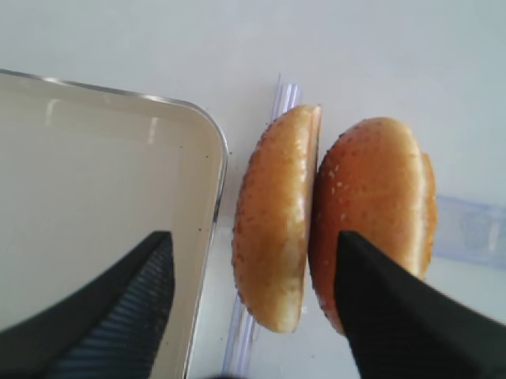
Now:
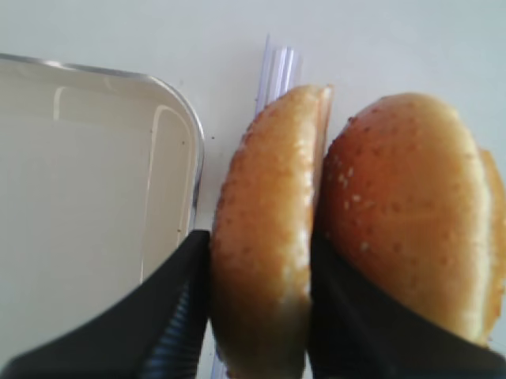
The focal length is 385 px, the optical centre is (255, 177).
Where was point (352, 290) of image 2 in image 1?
on the gripper
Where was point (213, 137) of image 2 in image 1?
[230, 153]
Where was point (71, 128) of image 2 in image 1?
[119, 141]
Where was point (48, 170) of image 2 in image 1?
[97, 175]
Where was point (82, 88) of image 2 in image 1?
[130, 110]
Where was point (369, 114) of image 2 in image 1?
[352, 130]
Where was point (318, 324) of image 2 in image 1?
on the gripper
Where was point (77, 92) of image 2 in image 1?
[126, 114]
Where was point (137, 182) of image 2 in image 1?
[169, 186]
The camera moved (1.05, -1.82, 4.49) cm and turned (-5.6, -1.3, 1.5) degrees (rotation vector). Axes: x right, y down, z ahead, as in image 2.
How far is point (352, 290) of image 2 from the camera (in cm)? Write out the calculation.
Same point in image 1: it moves with the camera, so can't triangulate
Depth by eye ≈ 8.3 cm
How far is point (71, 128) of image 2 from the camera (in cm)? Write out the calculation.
Same point in image 1: (119, 141)
Lens distortion: small
With the camera's turn undone = (119, 141) rotated by (5.6, 1.3, -1.5) degrees = (126, 107)
Disparity in x = 126 - 71 = 55 px
Pixels from centre = 126 - 255 = -129 px
Depth = (focal length * move right - pixels from centre * move ahead) / disparity = (385 * 1.05 - (-129) * 4.49) / 55 = (404.25 - (-579.21)) / 55 = 983.46 / 55 = 17.9 cm
